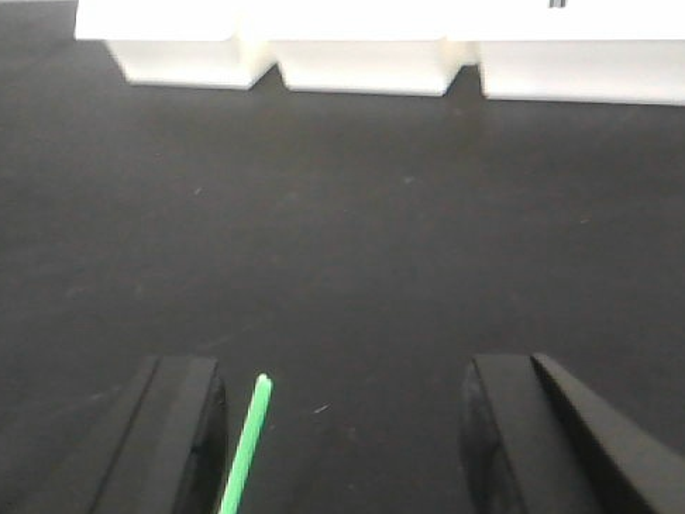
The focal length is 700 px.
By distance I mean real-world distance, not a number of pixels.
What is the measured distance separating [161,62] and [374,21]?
205mm

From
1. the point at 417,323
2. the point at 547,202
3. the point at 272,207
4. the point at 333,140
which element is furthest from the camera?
the point at 333,140

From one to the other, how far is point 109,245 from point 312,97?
18.8 cm

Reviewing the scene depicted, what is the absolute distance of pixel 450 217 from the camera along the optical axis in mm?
373

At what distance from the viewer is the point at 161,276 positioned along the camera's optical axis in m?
0.384

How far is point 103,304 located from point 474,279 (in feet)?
0.642

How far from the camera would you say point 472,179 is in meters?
0.395

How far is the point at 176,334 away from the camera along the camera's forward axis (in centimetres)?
34.6

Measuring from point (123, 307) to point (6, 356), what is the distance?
60 millimetres

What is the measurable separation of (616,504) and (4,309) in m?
0.374

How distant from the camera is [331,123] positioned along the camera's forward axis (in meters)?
0.478

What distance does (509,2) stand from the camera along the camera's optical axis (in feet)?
1.397

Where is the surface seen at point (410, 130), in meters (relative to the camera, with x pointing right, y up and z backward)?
(0.045, 0.083, -0.449)

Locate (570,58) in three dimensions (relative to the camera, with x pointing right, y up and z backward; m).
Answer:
(0.135, 0.118, -0.410)

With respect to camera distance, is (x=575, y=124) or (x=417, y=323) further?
(x=575, y=124)

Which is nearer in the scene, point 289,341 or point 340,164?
point 289,341

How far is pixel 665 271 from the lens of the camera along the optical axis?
0.316 m

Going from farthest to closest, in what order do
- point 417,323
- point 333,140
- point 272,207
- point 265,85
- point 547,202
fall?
point 265,85
point 333,140
point 272,207
point 547,202
point 417,323

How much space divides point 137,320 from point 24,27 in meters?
0.577

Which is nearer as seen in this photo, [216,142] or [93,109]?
[216,142]

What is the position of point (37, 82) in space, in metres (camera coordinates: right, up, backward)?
(-0.284, 0.163, -0.645)

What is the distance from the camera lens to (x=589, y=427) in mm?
93

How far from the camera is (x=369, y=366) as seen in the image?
0.307m
